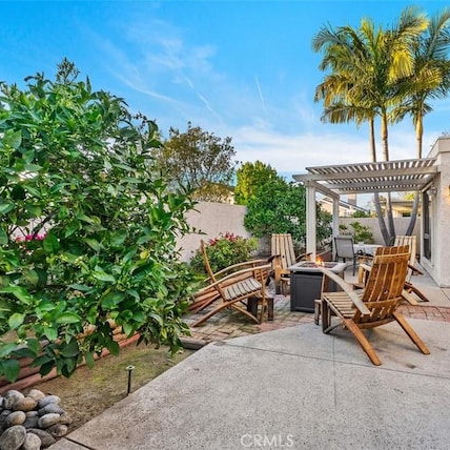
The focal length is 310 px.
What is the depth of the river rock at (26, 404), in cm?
219.7
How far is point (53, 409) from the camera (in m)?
2.178
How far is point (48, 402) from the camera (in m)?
2.265
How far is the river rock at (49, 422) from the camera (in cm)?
207.8
